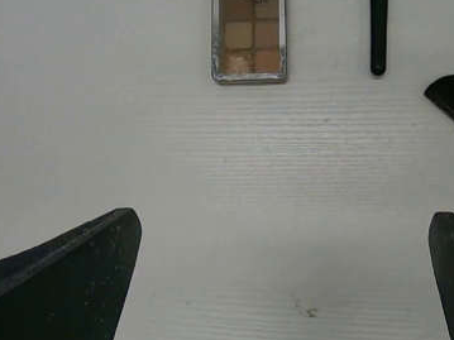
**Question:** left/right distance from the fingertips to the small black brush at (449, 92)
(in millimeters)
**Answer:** Roughly 102 millimeters to the right.

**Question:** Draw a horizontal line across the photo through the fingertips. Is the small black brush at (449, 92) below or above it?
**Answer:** The small black brush at (449, 92) appears above the fingertips in the photo.

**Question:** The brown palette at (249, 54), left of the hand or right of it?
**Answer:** I'd say left.

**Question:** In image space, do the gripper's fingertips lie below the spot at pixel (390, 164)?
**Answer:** Yes.

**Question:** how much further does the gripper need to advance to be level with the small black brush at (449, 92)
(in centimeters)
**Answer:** Around 16.3 centimeters to go.

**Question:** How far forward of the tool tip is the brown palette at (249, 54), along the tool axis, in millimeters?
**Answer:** Around 190 millimeters to go.

